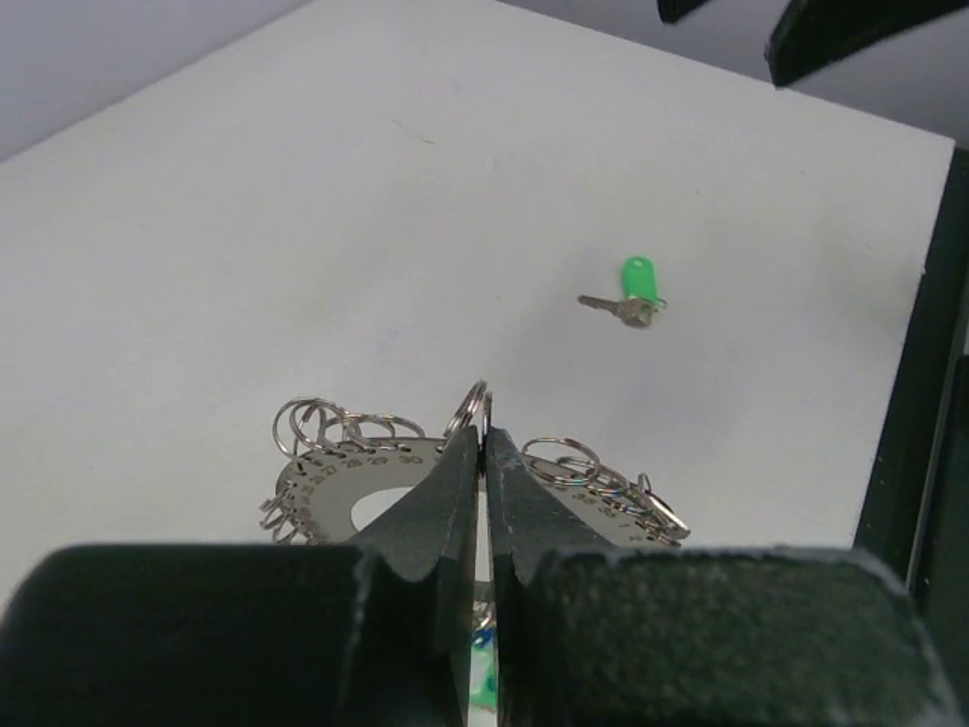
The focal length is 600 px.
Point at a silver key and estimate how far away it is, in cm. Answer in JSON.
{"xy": [633, 311], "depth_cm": 41.7}
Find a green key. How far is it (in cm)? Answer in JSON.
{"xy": [638, 268], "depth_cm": 43.5}
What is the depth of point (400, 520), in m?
0.089
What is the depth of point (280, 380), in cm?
37.3
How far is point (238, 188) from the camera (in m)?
0.491
